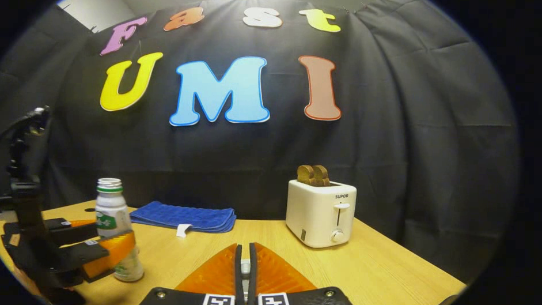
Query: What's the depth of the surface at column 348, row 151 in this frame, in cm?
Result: 65.7cm
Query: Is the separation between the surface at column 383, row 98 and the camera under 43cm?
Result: no
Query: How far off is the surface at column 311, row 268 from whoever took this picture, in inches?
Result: 11.1in
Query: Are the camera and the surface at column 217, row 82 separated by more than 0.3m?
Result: yes
